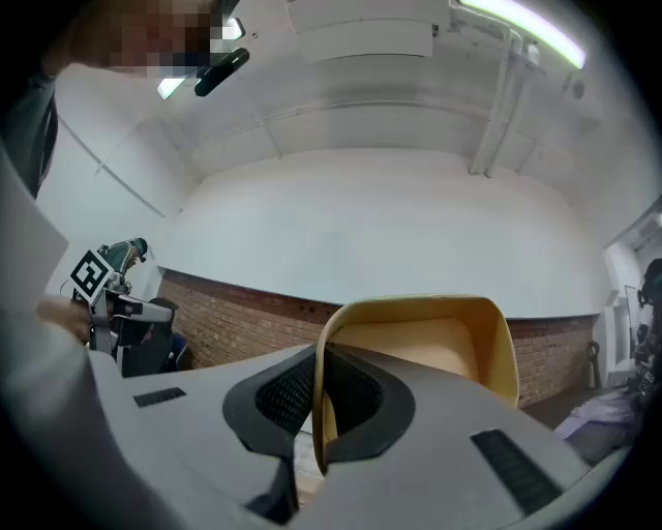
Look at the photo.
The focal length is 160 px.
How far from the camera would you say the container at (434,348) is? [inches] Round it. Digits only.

5

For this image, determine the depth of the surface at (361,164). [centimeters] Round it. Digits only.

144

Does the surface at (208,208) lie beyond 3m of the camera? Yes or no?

no

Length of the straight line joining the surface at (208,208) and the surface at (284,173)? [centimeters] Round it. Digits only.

114

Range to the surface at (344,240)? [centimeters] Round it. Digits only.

109

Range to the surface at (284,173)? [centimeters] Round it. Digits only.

162

